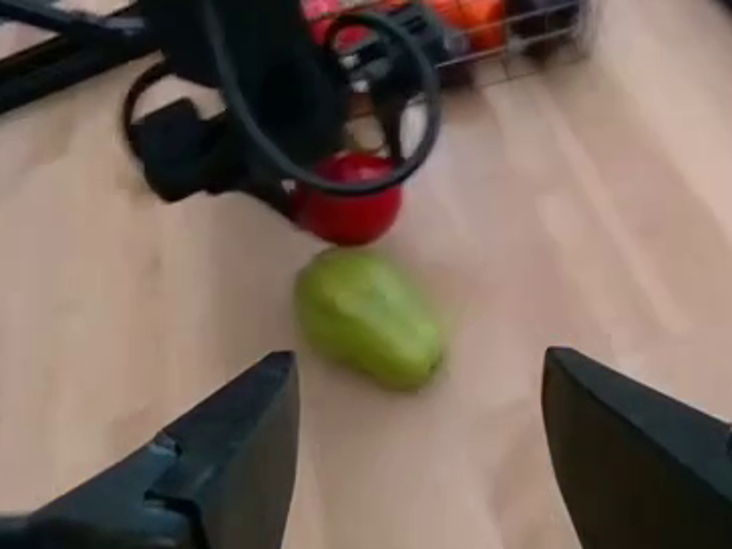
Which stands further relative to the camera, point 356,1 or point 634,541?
point 356,1

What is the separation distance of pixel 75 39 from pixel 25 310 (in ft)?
1.041

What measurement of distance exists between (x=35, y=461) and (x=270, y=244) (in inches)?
8.95

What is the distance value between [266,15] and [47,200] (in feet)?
1.436

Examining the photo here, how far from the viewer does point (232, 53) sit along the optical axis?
0.267 meters

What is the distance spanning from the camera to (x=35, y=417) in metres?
0.475

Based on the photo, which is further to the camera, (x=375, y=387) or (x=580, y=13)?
(x=580, y=13)

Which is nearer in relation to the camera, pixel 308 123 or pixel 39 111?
pixel 308 123

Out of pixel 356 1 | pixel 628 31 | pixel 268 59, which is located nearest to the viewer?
pixel 268 59

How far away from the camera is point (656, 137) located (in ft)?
1.504

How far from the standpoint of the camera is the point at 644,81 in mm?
489

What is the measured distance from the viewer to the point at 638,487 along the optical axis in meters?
0.076

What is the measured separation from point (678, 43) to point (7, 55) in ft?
2.422

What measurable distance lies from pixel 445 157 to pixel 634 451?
1.446ft

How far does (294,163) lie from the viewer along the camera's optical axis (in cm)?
30.7

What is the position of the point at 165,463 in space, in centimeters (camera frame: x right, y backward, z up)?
(-2.1, -6.8, -2.0)

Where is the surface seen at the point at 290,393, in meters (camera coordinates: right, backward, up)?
(-0.011, -0.096, -0.017)

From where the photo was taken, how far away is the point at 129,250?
0.543 metres

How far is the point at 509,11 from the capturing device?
52.0 cm

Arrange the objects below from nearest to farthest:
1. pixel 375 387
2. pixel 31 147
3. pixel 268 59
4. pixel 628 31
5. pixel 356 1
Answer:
pixel 268 59 < pixel 375 387 < pixel 628 31 < pixel 356 1 < pixel 31 147

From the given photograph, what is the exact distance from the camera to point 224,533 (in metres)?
0.068

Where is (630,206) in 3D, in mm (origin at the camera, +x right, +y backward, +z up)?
(174, -434, 45)
